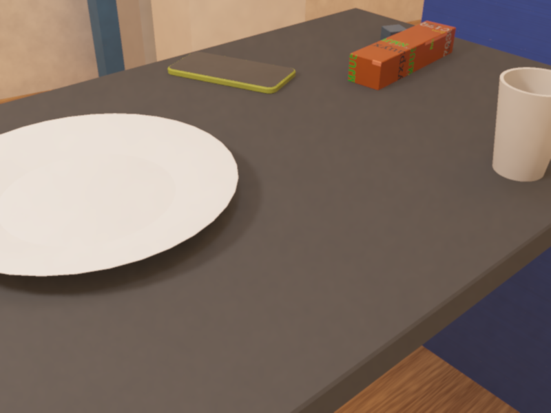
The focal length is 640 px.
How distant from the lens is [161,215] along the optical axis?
53.2 centimetres

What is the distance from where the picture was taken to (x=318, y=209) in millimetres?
549

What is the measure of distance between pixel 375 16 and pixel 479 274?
2.129 feet

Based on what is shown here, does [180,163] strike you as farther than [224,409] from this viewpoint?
Yes

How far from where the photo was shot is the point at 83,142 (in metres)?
0.63

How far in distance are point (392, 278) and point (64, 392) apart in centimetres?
23.9

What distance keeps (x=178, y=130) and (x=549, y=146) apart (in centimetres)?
34.8

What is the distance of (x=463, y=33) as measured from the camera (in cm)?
115.5

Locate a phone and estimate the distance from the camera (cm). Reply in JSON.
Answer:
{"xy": [233, 72], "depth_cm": 79.0}

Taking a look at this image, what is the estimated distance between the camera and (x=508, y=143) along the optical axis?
0.58m

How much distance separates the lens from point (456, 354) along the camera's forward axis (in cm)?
147.3

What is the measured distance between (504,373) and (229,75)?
0.97 m

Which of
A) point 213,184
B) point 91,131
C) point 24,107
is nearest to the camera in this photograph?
point 213,184

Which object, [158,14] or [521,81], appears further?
[158,14]

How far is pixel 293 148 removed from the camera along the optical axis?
64.2cm

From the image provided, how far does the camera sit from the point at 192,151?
0.61m

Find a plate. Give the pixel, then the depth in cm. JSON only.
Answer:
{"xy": [106, 191], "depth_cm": 56.4}

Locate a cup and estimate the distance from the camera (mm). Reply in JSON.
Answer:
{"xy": [523, 124], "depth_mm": 556}

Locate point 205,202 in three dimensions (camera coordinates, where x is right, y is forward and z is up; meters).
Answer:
(-0.058, 0.531, 0.004)

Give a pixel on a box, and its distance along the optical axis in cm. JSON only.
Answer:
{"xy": [400, 54], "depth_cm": 77.4}

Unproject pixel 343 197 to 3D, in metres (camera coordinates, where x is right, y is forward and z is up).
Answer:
(0.060, 0.566, 0.008)
